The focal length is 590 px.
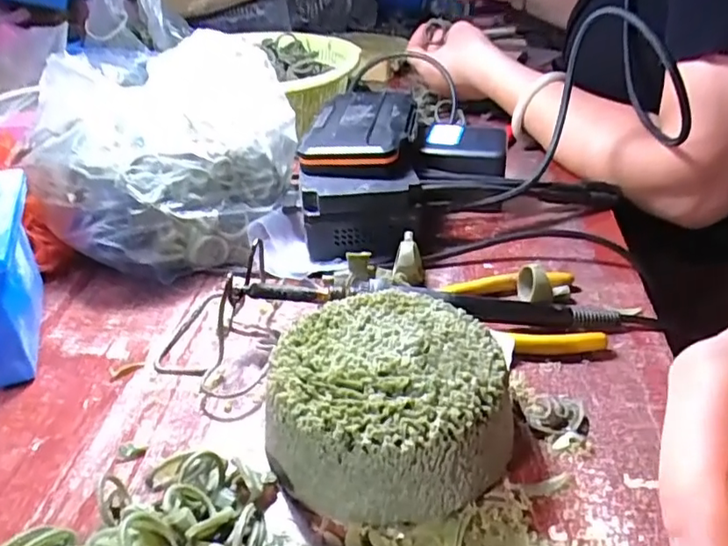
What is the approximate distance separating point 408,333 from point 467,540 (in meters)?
0.087

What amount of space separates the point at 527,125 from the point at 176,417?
40.3cm

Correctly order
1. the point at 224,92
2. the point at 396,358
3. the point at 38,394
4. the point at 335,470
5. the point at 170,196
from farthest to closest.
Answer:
the point at 224,92 → the point at 170,196 → the point at 38,394 → the point at 396,358 → the point at 335,470

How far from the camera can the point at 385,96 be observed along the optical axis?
18.36 inches

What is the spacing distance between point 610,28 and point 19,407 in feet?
1.446

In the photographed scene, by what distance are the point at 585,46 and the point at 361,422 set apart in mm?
334

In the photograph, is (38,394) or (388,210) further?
(388,210)

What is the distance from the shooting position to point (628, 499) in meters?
0.239

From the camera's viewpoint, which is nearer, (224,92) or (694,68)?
(694,68)

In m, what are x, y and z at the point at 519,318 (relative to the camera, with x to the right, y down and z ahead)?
(0.086, 0.025, 0.328)

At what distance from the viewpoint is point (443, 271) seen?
39.0 centimetres

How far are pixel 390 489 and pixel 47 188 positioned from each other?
0.306 meters

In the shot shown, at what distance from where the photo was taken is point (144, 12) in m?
0.640

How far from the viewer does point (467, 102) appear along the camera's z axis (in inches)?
25.04

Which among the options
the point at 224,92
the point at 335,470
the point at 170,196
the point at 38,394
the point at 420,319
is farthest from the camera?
the point at 224,92

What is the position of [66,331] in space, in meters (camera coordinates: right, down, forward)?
(-0.178, 0.035, 0.352)

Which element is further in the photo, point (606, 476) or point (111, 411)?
point (111, 411)

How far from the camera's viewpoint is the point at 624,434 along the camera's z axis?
26.6 centimetres

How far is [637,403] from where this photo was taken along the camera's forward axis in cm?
28.2

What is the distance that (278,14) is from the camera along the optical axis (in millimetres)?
843

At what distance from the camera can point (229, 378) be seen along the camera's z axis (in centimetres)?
31.2

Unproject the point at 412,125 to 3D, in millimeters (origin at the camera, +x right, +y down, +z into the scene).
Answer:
(35, -105, 422)

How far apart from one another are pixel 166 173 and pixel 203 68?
14.0 centimetres
